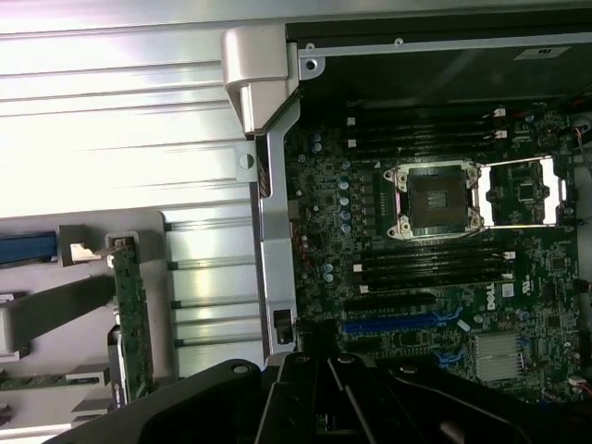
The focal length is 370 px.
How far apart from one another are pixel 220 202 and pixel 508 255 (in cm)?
28.3

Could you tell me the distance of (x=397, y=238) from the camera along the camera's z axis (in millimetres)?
354

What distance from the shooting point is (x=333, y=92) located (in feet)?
0.975

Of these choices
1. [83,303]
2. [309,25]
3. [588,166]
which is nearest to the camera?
[309,25]

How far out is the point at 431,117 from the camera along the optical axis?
35.0 cm

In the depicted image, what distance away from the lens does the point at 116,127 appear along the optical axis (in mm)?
362

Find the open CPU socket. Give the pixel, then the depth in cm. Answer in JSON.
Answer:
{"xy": [436, 199], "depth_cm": 35.3}

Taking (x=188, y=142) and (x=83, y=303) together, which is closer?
(x=83, y=303)

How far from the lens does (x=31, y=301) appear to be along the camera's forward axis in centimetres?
24.9

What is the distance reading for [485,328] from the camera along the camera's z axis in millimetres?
360

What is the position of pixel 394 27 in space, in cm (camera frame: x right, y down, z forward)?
(5.5, -11.1, 20.0)

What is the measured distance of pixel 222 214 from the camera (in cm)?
36.6

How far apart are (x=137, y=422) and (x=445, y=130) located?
1.162 ft

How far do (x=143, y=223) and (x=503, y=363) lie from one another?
38.4cm

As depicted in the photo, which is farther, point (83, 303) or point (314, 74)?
point (83, 303)

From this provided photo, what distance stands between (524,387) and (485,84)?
29.7 cm

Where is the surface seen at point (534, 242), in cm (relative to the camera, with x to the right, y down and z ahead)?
(23.9, 1.6, 36.0)

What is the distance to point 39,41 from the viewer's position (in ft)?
1.176
